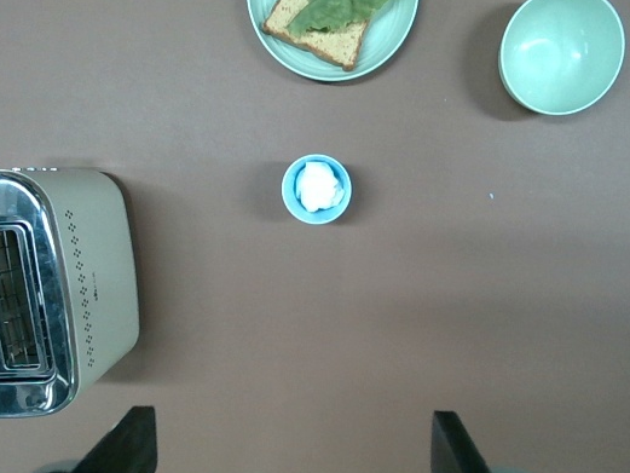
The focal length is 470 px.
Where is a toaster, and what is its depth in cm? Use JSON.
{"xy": [42, 232], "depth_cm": 43.9}
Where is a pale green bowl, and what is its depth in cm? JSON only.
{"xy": [560, 59], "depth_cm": 55.2}
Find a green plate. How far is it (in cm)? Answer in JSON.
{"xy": [391, 23], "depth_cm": 55.0}
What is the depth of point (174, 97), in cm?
58.4
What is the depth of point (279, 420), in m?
0.663
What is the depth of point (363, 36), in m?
0.548
